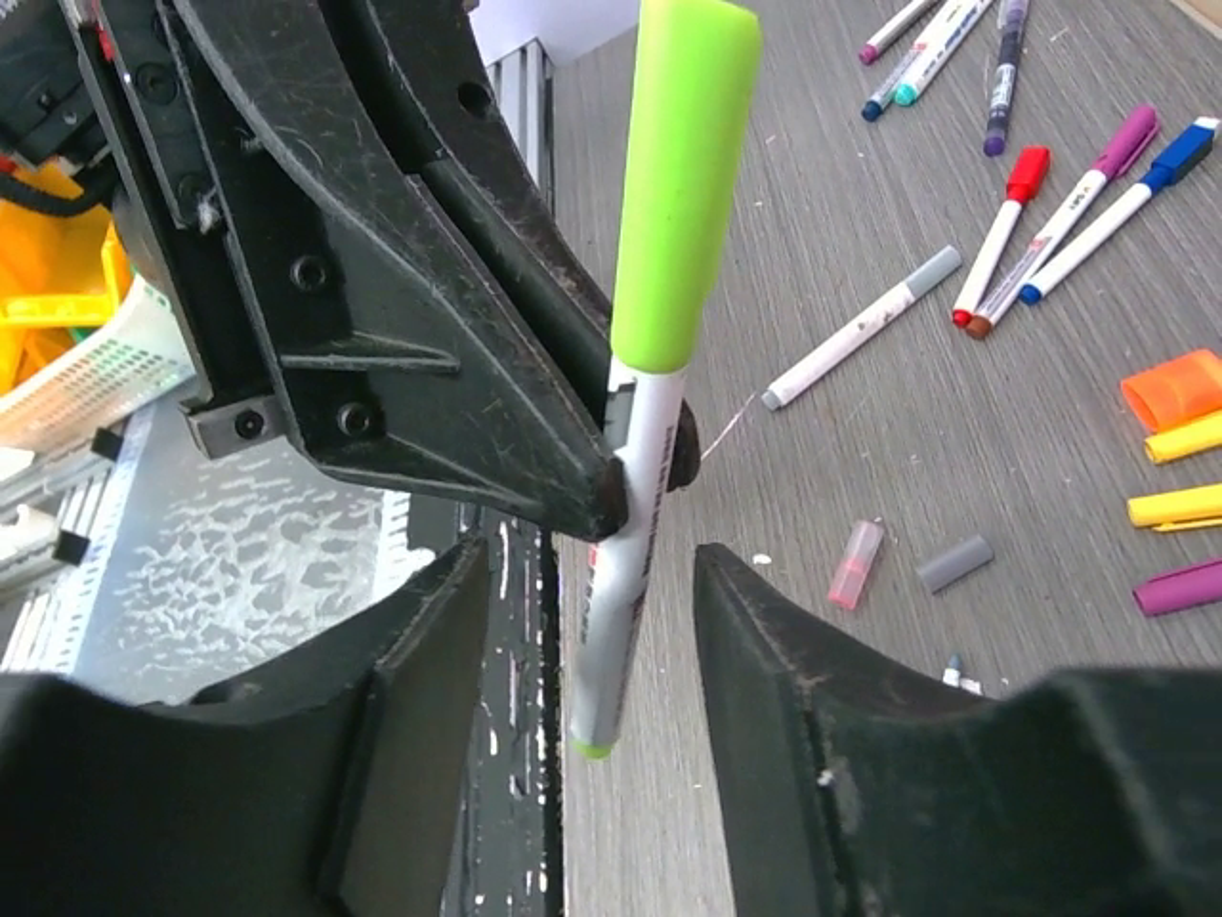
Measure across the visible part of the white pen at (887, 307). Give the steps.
True size ~ 12.2 cm
Opposite edges: (767, 404), (956, 252)
Apparent size = sqrt((956 - 767)**2 + (404 - 252)**2) = 243 px
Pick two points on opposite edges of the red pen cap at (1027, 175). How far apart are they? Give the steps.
True size ~ 3.0 cm
Opposite edges: (1016, 200), (1040, 148)
Apparent size = sqrt((1040 - 1016)**2 + (200 - 148)**2) = 57 px
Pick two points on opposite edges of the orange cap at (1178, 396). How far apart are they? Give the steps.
True size ~ 2.5 cm
Opposite edges: (1166, 363), (1188, 420)
Apparent size = sqrt((1188 - 1166)**2 + (420 - 363)**2) = 61 px
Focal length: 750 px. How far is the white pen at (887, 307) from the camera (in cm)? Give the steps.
Distance from the camera = focal length * true size / apparent size = 750 * 12.2 / 243 = 37.7 cm
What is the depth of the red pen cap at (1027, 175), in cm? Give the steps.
Distance from the camera = focal length * true size / apparent size = 750 * 3.0 / 57 = 39.5 cm
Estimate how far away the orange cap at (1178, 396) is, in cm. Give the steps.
Distance from the camera = focal length * true size / apparent size = 750 * 2.5 / 61 = 30.7 cm
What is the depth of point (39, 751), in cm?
3.5
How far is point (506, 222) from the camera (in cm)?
12.4
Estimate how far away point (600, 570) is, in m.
0.121
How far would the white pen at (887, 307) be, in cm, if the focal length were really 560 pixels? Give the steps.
Distance from the camera = focal length * true size / apparent size = 560 * 12.2 / 243 = 28.1 cm
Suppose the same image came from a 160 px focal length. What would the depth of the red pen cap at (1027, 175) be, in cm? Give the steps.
Distance from the camera = focal length * true size / apparent size = 160 * 3.0 / 57 = 8.4 cm
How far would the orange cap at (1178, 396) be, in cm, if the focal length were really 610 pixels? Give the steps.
Distance from the camera = focal length * true size / apparent size = 610 * 2.5 / 61 = 25.0 cm
